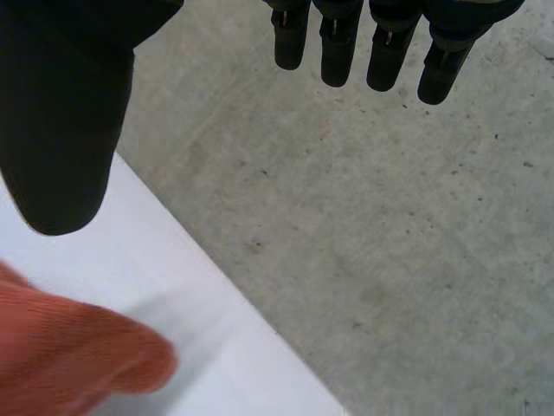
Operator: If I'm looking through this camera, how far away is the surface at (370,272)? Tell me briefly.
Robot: About 529 millimeters.
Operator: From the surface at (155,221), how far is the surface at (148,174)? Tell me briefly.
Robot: Roughly 114 millimeters in a straight line.
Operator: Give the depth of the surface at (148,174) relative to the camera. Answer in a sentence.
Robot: That's 610 millimeters.
